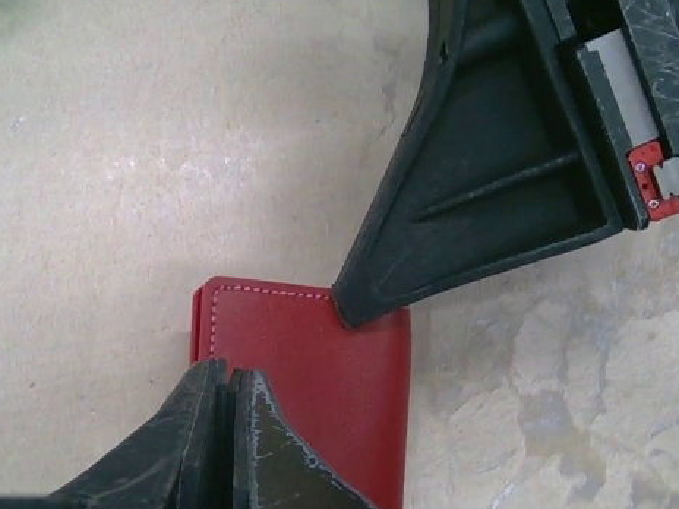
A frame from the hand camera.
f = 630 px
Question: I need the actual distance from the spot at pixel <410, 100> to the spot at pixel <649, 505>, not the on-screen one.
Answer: ~19.7 centimeters

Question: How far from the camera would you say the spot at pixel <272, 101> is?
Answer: ~25.8 centimeters

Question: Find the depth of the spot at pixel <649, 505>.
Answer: ~27.2 centimeters

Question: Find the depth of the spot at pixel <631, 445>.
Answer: ~27.6 centimeters

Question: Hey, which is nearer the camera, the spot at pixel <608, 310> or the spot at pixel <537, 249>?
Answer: the spot at pixel <537, 249>

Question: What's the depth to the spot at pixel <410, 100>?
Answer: ~28.1 centimeters

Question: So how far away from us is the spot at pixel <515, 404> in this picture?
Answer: ~26.3 centimeters

